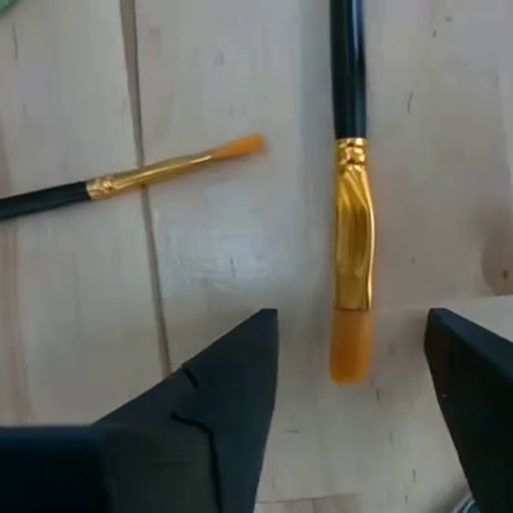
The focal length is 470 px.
The physical length of the gold ferrule seen at <355, 221> comes to roughly 38 mm.
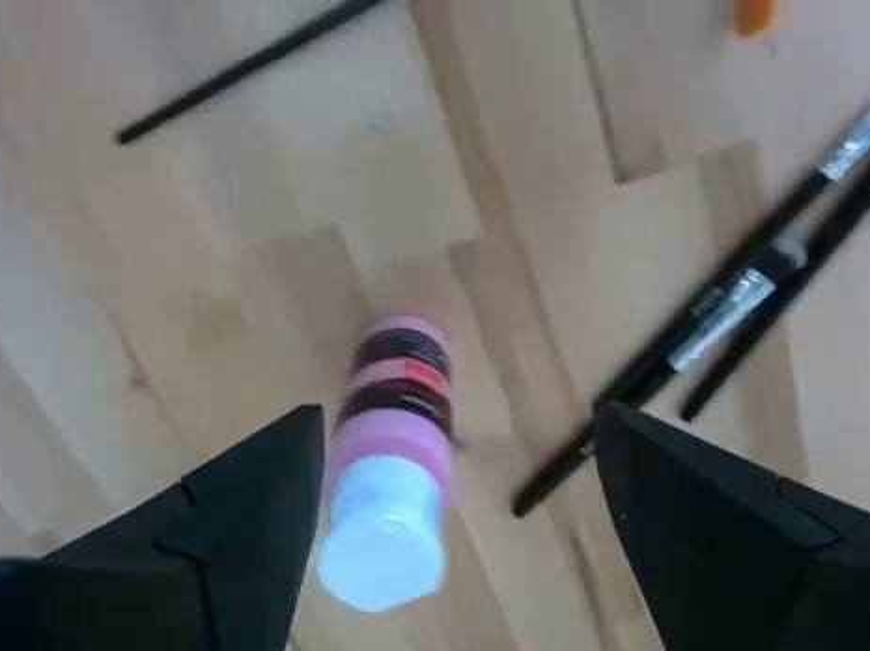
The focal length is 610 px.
The physical length of the white cap seen at <379, 566> comes to roughly 33 mm.
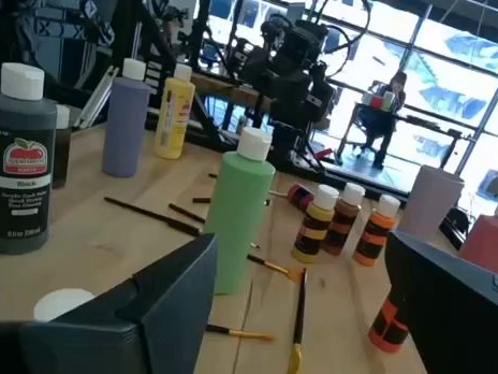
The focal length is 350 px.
The physical length of the small blue bottle seen at <130, 96> comes to roughly 163 mm.
